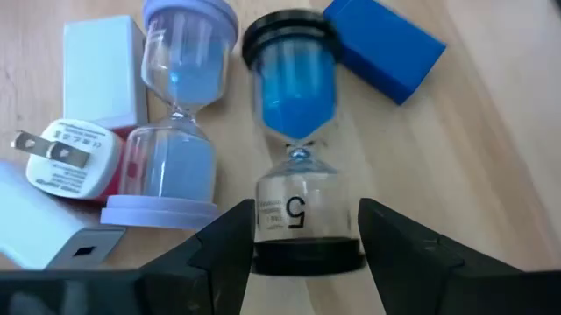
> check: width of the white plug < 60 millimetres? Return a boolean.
True
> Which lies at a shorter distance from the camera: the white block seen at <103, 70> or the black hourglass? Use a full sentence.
Between the black hourglass and the white block seen at <103, 70>, the nearer to the camera turns out to be the black hourglass.
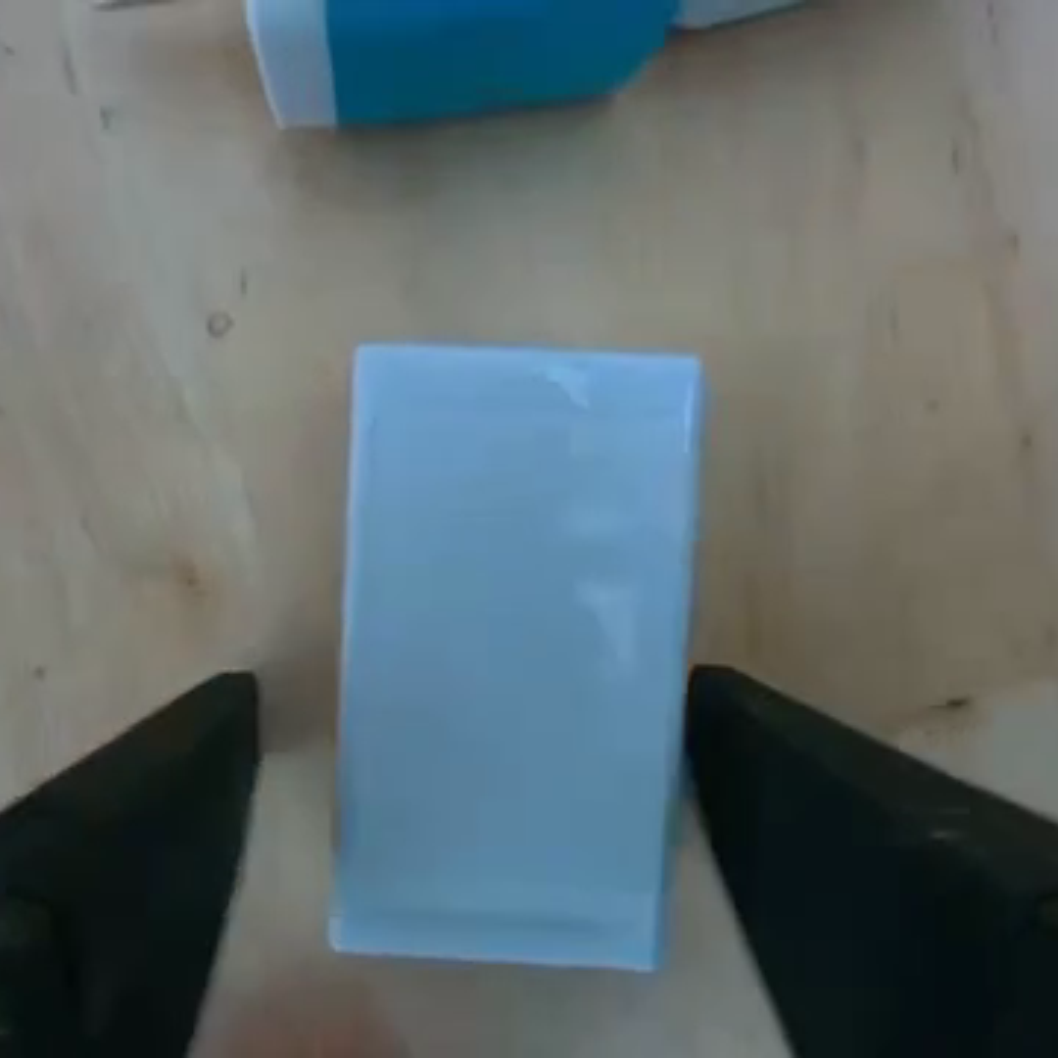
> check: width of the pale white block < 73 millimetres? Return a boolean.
True
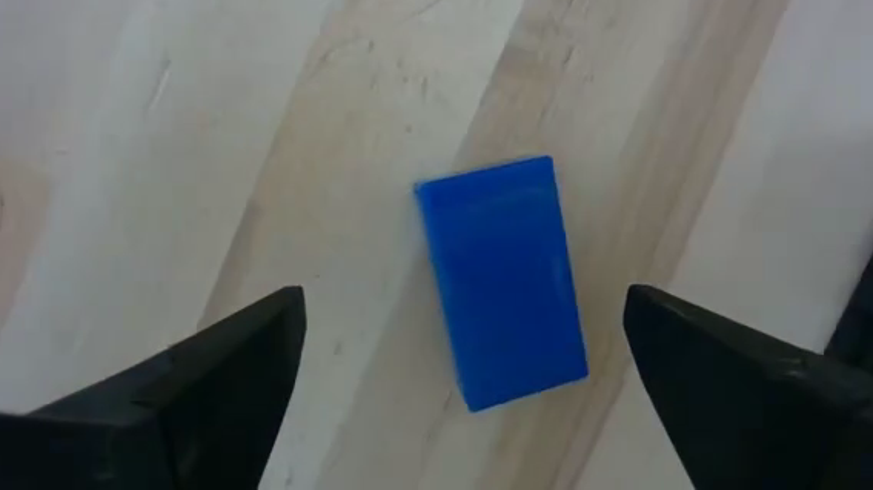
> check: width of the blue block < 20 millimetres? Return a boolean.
False
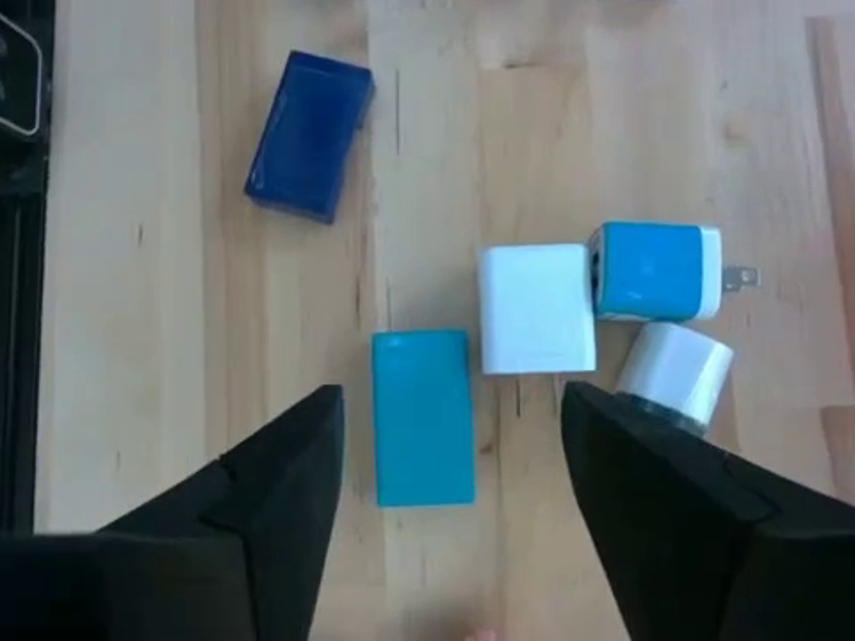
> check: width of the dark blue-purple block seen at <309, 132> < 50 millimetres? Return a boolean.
True
